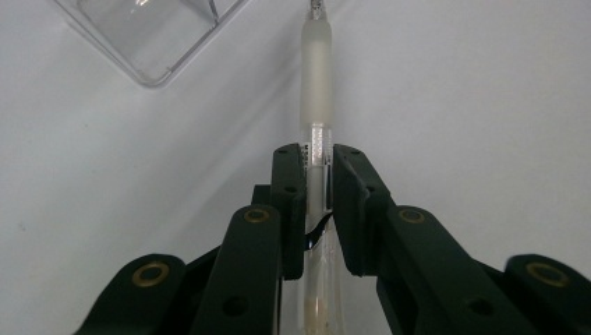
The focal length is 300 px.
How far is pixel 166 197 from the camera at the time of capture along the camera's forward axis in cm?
12.3

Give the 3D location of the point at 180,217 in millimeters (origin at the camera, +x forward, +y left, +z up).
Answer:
(122, 47, -20)

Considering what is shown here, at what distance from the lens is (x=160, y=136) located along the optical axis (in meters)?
0.128

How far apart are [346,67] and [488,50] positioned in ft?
0.222

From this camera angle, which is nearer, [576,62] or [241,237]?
[241,237]

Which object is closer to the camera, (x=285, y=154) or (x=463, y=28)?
(x=285, y=154)

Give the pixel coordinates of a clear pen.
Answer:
(315, 126)

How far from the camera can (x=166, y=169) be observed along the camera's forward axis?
0.125 meters

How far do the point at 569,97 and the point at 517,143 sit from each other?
35mm

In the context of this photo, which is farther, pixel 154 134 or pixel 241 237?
pixel 154 134

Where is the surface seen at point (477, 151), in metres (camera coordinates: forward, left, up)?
(0.131, -0.079, 0.007)

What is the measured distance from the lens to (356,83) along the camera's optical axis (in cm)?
13.4

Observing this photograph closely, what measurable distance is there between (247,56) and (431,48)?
0.084m

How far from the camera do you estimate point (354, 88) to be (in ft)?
0.439

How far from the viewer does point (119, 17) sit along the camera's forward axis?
0.136 m

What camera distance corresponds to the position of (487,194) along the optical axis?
12.8 cm

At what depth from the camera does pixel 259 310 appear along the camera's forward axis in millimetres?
49

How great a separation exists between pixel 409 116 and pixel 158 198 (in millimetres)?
112
